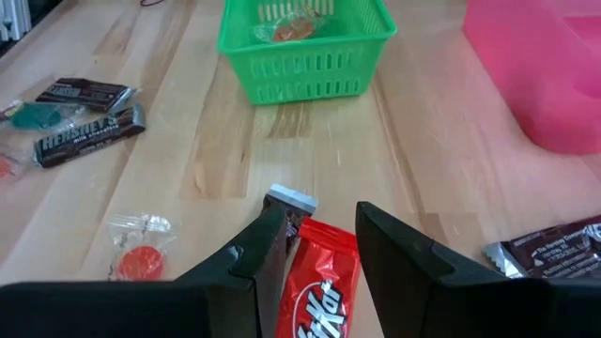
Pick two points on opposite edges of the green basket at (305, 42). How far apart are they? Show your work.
Actual size: about 10.3 cm
Edges: (220, 53), (381, 53)
Size in the image = 381 - 220 = 161 px
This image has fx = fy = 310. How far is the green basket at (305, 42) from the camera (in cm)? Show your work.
Depth = focal length * actual size / size in the image = 310 * 10.3 / 161 = 19.8 cm
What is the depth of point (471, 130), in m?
0.21
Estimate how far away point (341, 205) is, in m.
0.18
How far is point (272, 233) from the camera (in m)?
0.08
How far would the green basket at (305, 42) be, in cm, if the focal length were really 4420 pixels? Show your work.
Depth = focal length * actual size / size in the image = 4420 * 10.3 / 161 = 282.8 cm
